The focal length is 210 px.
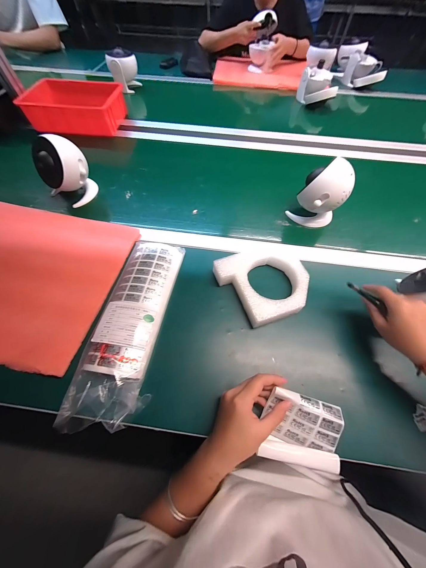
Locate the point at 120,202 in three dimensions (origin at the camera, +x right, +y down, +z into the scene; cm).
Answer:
(-25.2, -22.1, 55.8)

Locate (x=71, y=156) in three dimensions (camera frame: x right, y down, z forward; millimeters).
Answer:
(-328, -294, 474)

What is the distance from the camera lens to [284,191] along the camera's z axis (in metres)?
0.593

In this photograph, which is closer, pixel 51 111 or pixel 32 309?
pixel 32 309

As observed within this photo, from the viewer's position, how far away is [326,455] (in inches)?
10.72

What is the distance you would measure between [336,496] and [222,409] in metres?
0.214

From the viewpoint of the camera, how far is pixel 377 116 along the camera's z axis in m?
0.955

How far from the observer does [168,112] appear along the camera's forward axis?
1.046 m

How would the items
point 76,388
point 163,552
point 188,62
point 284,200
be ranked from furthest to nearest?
point 188,62
point 284,200
point 76,388
point 163,552

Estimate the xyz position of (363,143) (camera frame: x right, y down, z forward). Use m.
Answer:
(0.514, -0.477, 0.699)

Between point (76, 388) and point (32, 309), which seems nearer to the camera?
point (76, 388)

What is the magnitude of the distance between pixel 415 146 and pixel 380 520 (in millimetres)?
986

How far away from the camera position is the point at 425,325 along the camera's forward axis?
0.953ft

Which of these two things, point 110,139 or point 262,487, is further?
point 110,139

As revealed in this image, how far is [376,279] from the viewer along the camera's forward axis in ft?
1.495

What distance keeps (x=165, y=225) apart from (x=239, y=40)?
115.6 centimetres

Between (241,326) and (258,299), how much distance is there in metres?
0.062

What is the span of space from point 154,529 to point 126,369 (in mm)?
197

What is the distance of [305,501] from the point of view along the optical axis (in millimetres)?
247

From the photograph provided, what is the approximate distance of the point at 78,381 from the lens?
13.06 inches

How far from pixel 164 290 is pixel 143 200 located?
301 mm

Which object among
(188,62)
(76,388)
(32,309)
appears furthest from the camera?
(188,62)

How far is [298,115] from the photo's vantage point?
35.27 inches
